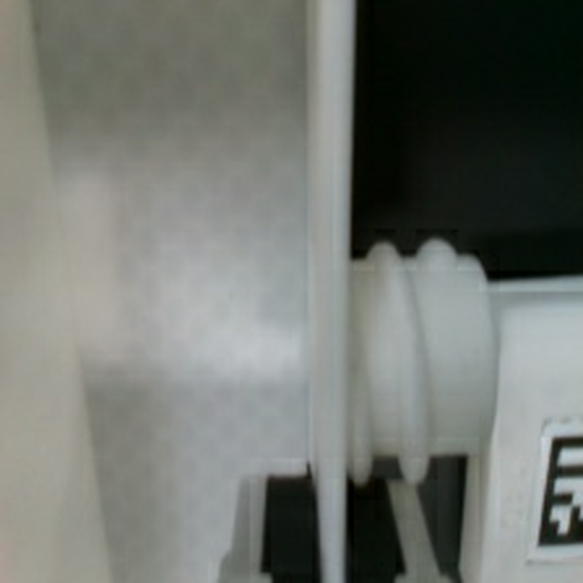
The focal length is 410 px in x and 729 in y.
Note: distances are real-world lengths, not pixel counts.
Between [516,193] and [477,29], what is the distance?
2.6 cm

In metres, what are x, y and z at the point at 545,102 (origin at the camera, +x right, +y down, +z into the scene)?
(0.062, -0.026, 0.102)

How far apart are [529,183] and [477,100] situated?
0.019 meters

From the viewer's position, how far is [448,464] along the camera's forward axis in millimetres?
124

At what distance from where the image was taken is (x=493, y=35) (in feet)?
0.324

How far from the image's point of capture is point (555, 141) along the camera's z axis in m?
0.104

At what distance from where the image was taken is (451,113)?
4.04 inches

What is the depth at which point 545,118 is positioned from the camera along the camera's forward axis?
103mm

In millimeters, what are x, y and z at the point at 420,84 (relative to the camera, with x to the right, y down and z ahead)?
(31, -28, 101)

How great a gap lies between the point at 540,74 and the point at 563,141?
12 millimetres

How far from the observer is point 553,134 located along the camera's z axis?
104 mm

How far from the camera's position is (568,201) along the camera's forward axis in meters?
0.107

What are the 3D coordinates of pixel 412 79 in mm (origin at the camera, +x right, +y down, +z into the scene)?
(29, -29, 101)

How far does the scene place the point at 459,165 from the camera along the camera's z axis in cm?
10.5

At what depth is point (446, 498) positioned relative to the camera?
127mm
